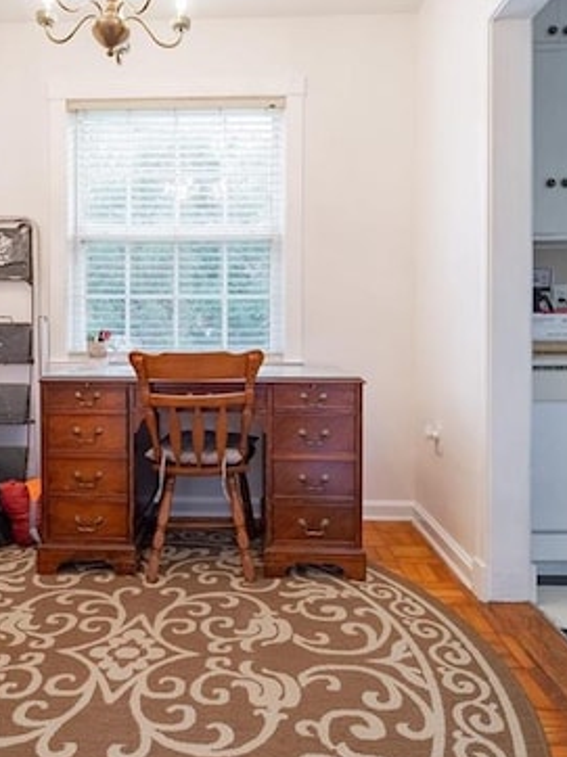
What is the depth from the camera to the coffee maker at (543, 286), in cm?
288.7
